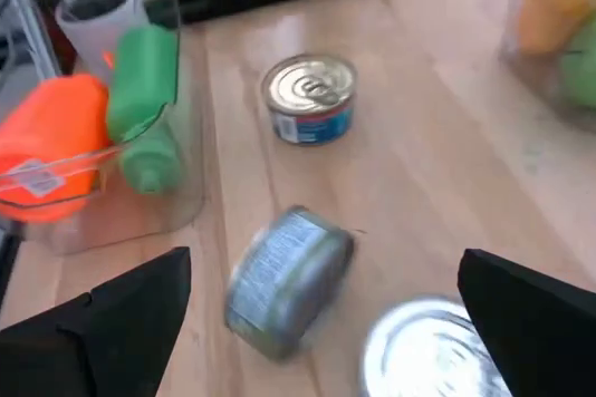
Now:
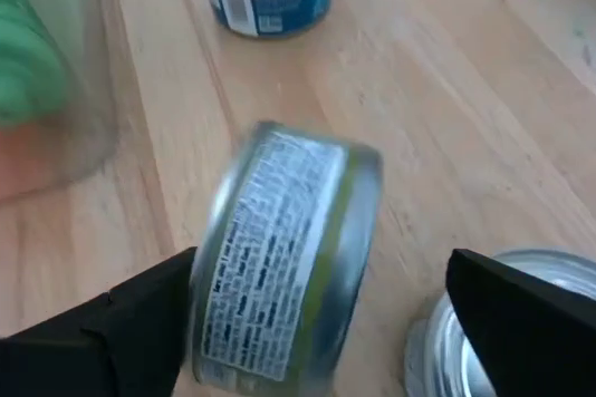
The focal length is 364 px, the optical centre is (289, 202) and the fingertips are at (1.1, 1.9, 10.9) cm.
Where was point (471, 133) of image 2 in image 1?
[436, 219]
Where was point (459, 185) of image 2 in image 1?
[421, 253]
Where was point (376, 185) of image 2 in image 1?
[335, 246]
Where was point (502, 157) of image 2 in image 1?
[455, 238]
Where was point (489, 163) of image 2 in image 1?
[445, 241]
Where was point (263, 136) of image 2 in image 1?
[289, 215]
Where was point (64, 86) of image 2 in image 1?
[179, 173]
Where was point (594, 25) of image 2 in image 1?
[543, 147]
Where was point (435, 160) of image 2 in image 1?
[408, 235]
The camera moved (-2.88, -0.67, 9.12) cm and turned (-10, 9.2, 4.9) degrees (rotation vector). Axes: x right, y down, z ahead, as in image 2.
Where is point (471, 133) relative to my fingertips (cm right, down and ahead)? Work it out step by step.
In image 1: (436, 219)
Lens distortion: small
Corrected for the turn = (436, 219) rotated by (10, -9.2, -4.9) degrees = (371, 146)
Parallax in x = 371 - 471 = -100 px
Pixels from centre = 371 - 289 = 82 px
Depth = (focal length · move right - pixels from centre · move ahead) / parallax = (364 · (-2.88) - 82 · 9.12) / (-100) = (-1048.32 - 747.84) / (-100) = -1796.16 / (-100) = 18.0 cm
Right of the camera = (x - centre x) · depth / focal length = (471 - 289) · 18.0 / 364 = 9.0 cm
Down from the camera = (y - centre y) · depth / focal length = (133 - 202) · 18.0 / 364 = -3.4 cm
Offset = (right, down, depth) - fingertips = (9.0, -3.4, 18.0) - (1.1, 1.9, 10.9) = (7.9, -5.3, 7.1) cm
Between the fingers? no
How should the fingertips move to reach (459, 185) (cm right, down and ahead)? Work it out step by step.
In image 1: (421, 253)
Lens distortion: small
Corrected for the turn = (421, 253) rotated by (10, -9.2, -4.9) degrees = (358, 180)
Parallax in x = 358 - 459 = -101 px
Pixels from centre = 358 - 289 = 69 px
Depth = (focal length · move right - pixels from centre · move ahead) / parallax = (364 · (-2.88) - 69 · 9.12) / (-101) = (-1048.32 - 629.28) / (-101) = -1677.6 / (-101) = 16.6 cm
Right of the camera = (x - centre x) · depth / focal length = (459 - 289) · 16.6 / 364 = 7.8 cm
Down from the camera = (y - centre y) · depth / focal length = (185 - 202) · 16.6 / 364 = -0.8 cm
Offset = (right, down, depth) - fingertips = (7.8, -0.8, 16.6) - (1.1, 1.9, 10.9) = (6.7, -2.7, 5.7) cm
Between the fingers? no
